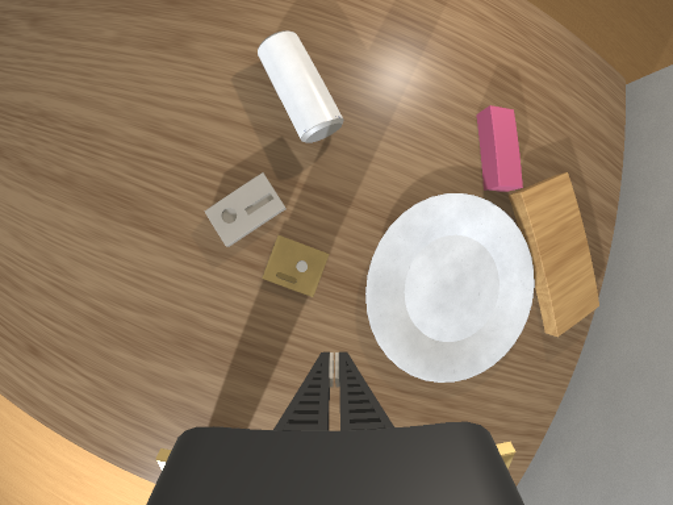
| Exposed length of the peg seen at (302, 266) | 1.6 cm |
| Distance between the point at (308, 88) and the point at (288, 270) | 20.2 cm |
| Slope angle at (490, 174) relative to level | 89 degrees |
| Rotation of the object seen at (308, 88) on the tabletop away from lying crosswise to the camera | 64 degrees |
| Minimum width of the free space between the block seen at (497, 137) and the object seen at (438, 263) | 1.6 cm |
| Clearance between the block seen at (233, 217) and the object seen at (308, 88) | 5.5 cm |
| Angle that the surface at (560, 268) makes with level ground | 0 degrees |
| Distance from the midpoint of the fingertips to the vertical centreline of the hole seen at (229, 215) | 12.5 cm |
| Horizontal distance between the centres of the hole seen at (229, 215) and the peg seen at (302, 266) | 9.8 cm |
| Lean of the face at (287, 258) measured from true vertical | 90 degrees |
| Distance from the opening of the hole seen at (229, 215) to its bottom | 0.5 cm |
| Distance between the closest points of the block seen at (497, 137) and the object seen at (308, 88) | 18.9 cm |
